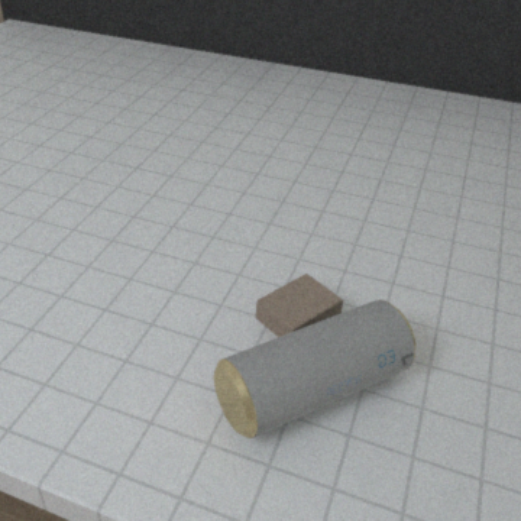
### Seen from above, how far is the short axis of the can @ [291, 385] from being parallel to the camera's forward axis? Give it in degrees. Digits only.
31

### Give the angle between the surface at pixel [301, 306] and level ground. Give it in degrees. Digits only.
0

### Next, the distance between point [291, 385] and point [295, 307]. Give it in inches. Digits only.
4

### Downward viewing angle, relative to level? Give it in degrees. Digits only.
39

